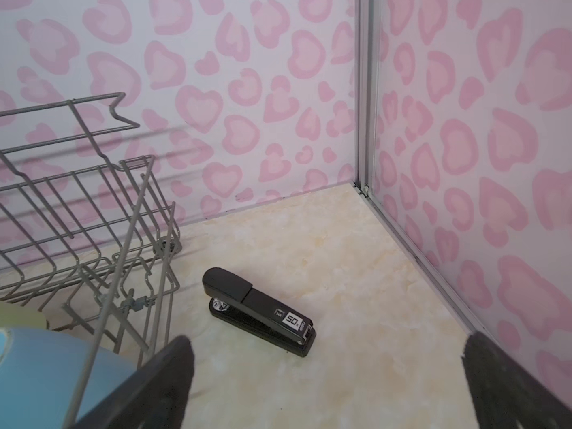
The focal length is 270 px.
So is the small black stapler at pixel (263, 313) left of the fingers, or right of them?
left
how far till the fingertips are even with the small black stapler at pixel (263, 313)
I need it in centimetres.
approx. 16.1 centimeters
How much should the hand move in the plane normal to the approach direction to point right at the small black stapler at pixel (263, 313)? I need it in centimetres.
left 6.8 centimeters, down 16.5 centimeters
